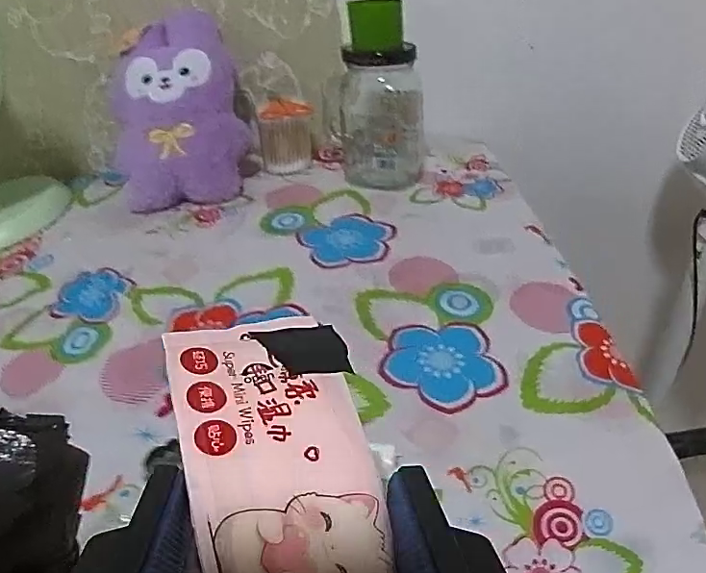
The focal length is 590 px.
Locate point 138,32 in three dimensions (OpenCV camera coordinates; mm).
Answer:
(-232, -290, 589)

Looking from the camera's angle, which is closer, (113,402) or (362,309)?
(113,402)

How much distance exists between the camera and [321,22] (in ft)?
2.080

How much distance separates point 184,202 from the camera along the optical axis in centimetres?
60.1

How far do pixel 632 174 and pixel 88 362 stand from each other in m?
0.723

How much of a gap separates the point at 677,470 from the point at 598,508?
6.0 cm

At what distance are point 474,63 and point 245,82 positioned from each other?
274mm

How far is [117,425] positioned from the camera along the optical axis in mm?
334

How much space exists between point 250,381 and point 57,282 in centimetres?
42.9

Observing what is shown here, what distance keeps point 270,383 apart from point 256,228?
0.421 meters

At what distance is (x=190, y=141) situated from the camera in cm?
56.1

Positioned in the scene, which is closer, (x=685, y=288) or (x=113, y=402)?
(x=113, y=402)

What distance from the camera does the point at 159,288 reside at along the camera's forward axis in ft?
1.516

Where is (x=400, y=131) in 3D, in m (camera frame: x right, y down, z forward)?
(0.048, -0.151, 0.563)

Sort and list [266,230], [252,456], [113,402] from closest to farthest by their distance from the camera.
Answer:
[252,456], [113,402], [266,230]

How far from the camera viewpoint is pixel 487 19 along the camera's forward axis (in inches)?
25.28

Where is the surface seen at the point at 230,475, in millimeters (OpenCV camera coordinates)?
(-24, 37, 112)

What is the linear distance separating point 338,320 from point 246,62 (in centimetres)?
38.8

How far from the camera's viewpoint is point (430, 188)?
59.4 cm

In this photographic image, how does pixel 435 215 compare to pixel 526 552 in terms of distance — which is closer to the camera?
pixel 526 552

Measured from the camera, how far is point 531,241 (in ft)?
1.641

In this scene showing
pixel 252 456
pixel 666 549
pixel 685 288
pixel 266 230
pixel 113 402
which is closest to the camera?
pixel 252 456

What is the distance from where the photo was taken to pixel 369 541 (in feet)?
0.354
